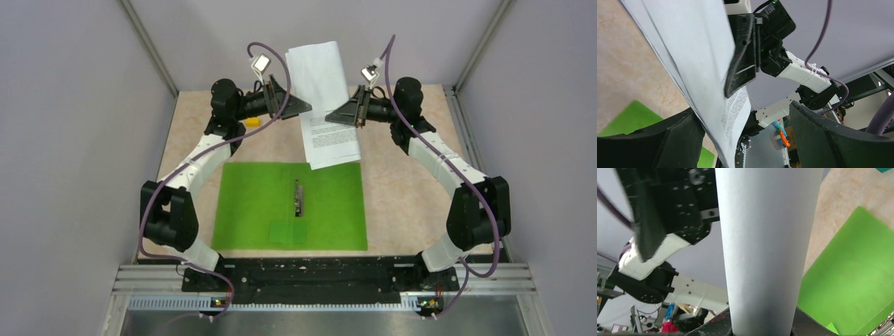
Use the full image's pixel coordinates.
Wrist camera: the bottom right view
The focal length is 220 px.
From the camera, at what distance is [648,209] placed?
20.5cm

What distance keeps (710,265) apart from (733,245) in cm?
87.3

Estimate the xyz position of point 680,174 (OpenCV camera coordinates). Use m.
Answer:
(-0.065, -0.078, 0.231)

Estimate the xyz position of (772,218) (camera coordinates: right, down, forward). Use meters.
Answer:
(0.007, -0.009, 0.056)

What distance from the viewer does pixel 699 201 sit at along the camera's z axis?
0.24m

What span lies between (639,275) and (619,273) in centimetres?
3.5

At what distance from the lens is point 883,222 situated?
1.414 ft

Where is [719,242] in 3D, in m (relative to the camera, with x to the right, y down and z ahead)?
(-0.098, -0.034, 0.869)

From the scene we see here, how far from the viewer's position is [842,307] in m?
0.46

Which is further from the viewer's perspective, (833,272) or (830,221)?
(830,221)

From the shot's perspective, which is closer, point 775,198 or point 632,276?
point 775,198

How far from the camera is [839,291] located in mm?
483

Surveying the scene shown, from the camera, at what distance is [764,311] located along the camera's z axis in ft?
0.23

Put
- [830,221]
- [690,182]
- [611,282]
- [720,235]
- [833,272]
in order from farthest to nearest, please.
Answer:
[720,235]
[830,221]
[833,272]
[611,282]
[690,182]

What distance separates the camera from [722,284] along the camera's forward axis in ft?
3.25

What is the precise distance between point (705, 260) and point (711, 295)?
0.34 metres

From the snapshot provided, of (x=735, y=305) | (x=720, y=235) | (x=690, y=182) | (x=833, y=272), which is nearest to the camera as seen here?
(x=735, y=305)

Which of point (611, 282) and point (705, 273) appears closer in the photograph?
point (611, 282)

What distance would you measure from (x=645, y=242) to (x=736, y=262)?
133 millimetres

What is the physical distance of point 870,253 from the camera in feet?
1.44

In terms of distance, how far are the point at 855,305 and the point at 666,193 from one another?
40.4 centimetres

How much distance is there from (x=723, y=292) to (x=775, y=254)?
56.5 centimetres

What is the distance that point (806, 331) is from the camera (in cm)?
7.4
